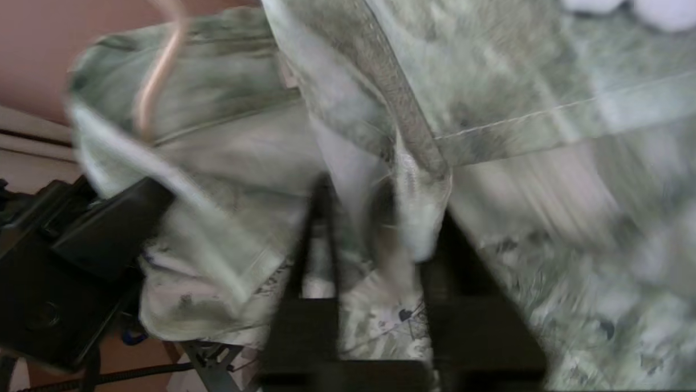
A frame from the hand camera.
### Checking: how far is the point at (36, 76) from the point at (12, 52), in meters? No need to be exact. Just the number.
0.09

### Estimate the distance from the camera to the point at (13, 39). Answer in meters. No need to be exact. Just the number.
1.07

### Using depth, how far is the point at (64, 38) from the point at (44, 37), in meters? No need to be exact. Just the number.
0.05

